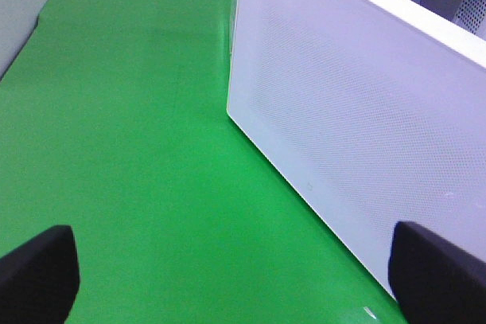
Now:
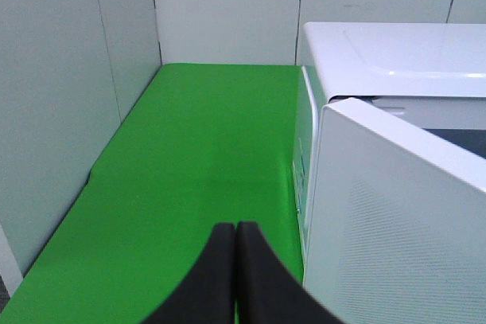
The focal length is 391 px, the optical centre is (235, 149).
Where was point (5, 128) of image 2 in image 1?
out of view
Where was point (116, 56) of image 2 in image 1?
out of view
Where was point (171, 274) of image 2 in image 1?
[121, 98]
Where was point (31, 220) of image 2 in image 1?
out of view
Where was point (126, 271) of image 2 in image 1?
[81, 94]
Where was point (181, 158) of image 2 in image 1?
[127, 10]
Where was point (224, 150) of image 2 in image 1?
[169, 5]
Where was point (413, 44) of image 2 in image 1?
out of view
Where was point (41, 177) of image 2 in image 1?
out of view
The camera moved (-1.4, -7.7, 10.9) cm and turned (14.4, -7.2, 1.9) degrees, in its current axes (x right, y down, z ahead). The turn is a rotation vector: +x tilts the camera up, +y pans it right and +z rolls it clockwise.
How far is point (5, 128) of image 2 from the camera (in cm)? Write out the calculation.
In image 1: out of view, so can't triangulate
Estimated depth: about 46.9 cm
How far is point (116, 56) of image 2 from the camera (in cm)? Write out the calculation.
In image 1: out of view, so can't triangulate
Estimated depth: about 79.4 cm
